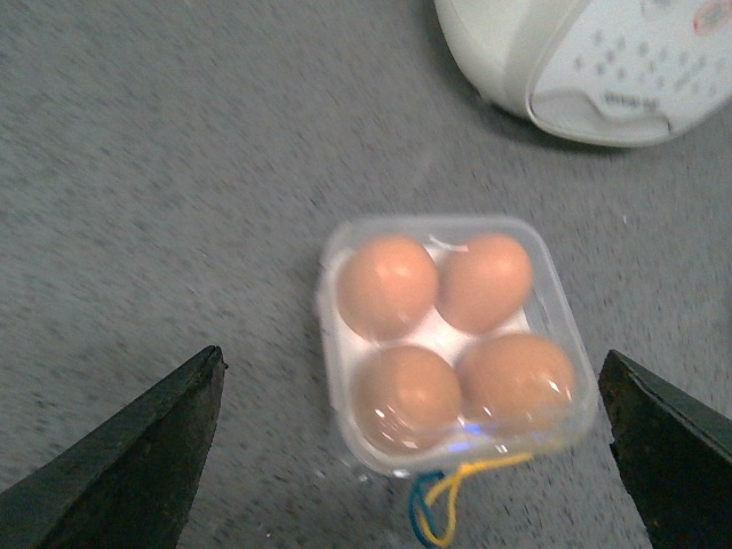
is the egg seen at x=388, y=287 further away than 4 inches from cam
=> Yes
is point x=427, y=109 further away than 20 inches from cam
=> No
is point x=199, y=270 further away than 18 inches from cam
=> No
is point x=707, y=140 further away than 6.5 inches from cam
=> Yes
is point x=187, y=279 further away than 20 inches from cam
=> No
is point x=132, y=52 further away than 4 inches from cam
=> Yes
